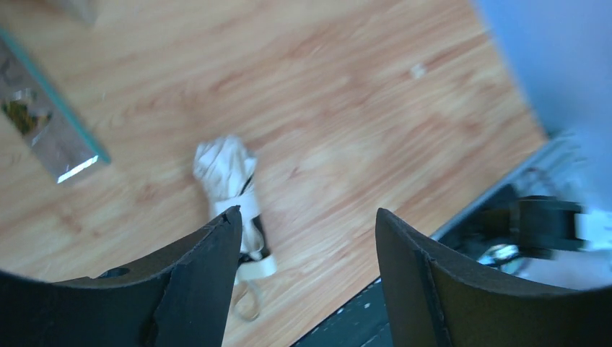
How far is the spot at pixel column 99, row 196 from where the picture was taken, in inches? 15 in
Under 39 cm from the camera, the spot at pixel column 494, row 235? No
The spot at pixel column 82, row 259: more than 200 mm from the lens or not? Yes
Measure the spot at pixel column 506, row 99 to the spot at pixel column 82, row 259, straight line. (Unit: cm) 75 cm
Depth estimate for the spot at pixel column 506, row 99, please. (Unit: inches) 24 in
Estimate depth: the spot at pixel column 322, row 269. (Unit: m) 0.45 m
